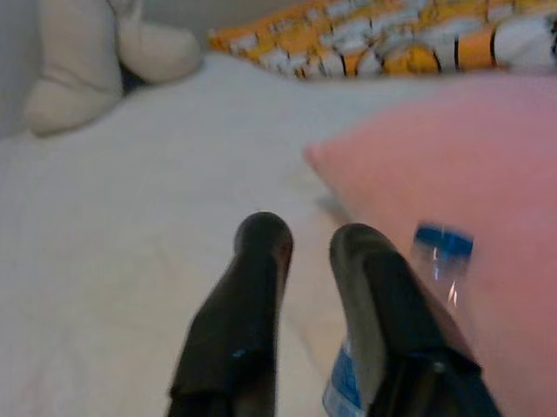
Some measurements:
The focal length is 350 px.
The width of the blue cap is one centimetre.
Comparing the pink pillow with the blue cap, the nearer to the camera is the blue cap.
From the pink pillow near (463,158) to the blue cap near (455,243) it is seven centimetres.
